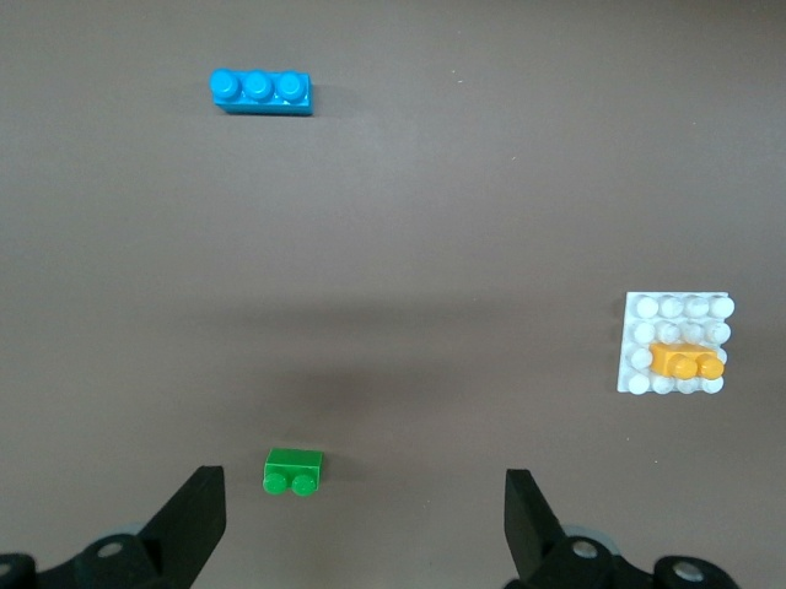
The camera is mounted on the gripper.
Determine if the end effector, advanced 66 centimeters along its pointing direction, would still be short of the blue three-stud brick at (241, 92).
no
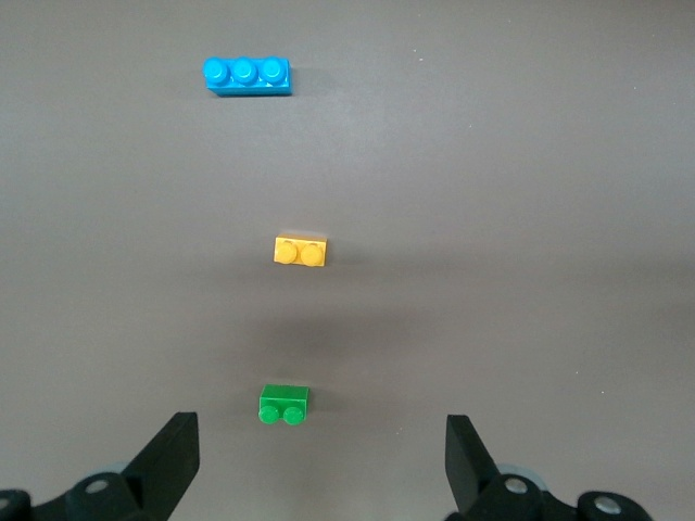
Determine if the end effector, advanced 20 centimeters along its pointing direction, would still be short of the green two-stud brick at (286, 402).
yes
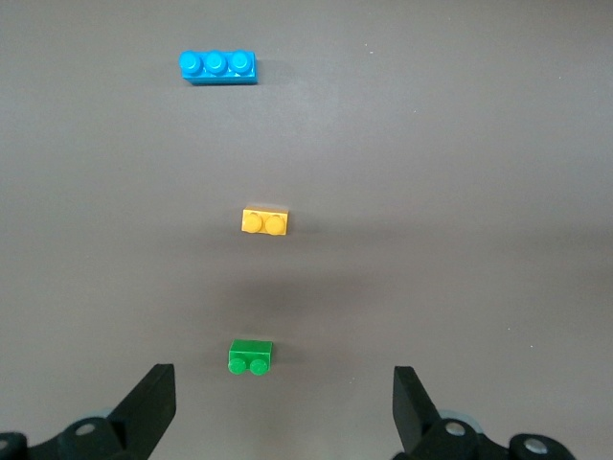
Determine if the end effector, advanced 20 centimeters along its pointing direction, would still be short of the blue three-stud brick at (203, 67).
yes
